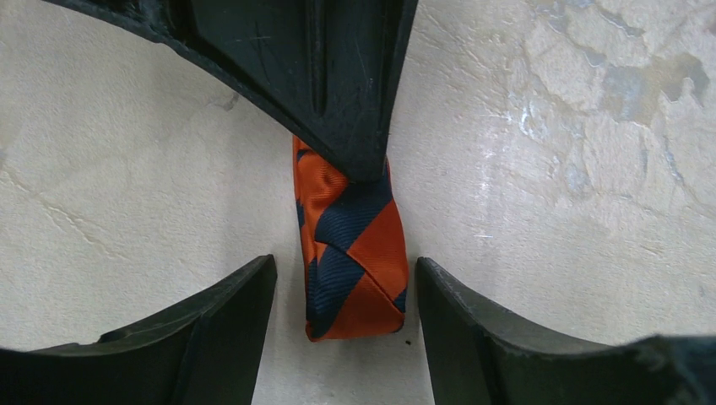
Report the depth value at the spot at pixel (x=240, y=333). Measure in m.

0.106 meters

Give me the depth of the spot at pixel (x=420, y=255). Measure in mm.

156 millimeters

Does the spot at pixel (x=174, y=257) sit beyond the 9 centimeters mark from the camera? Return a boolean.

True

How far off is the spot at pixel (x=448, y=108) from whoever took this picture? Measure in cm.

15.7 centimeters

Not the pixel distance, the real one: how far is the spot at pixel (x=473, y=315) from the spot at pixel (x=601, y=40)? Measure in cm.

14.6 centimeters

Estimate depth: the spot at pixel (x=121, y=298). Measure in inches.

6.0 inches

